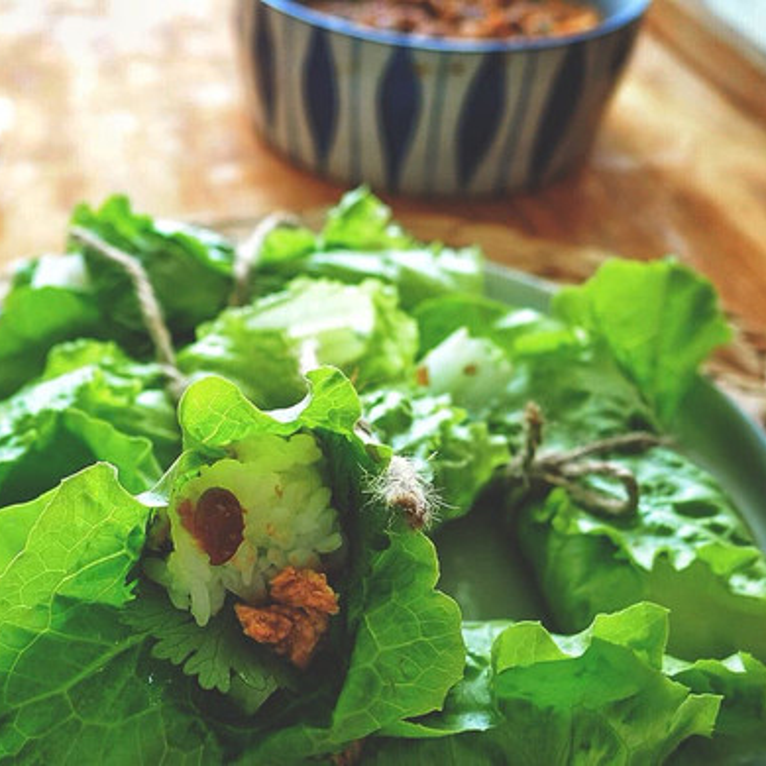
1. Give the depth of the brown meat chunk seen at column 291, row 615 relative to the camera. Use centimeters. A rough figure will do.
27 centimeters
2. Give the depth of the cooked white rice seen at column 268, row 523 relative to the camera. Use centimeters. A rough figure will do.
27 centimeters
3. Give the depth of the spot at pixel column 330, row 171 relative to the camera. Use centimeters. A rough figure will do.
52 centimeters
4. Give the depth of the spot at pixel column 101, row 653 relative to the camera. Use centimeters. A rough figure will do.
26 centimeters
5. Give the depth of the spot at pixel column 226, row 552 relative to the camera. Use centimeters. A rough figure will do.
26 centimeters
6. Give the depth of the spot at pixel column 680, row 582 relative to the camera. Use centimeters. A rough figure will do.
29 centimeters
